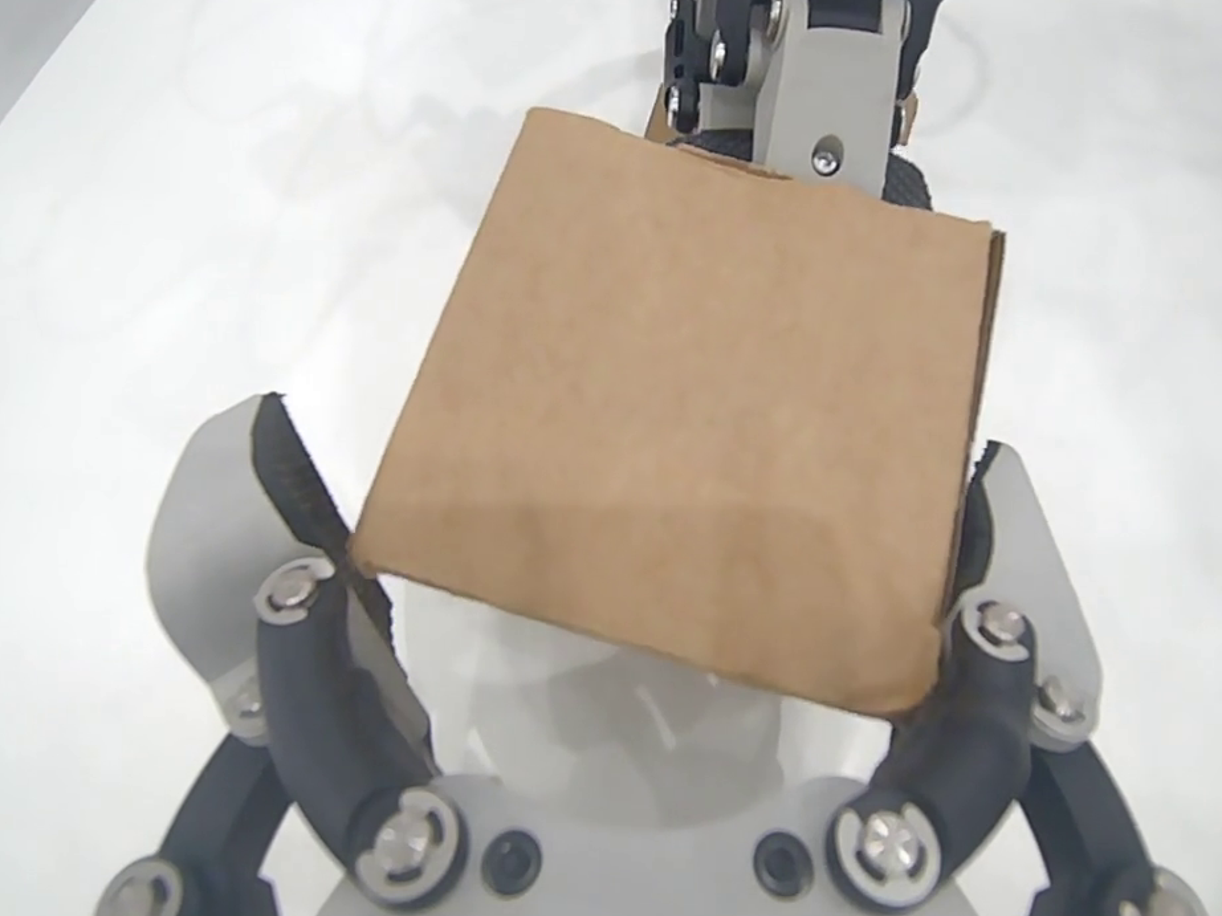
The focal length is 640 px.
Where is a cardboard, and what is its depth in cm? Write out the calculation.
Position in the image: (691, 412)
Edge pixels: (433, 339), (963, 480)
Size in the image = √((963 − 433)² + (480 − 339)²) = 548 px
Physical size ≈ 8.3 cm
Distance from the camera = focal length × physical size / size in the image = 640 × 8.3 / 548 = 9.7 cm
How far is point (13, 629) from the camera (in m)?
0.153
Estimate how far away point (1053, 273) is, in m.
0.206
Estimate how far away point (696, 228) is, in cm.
10.3
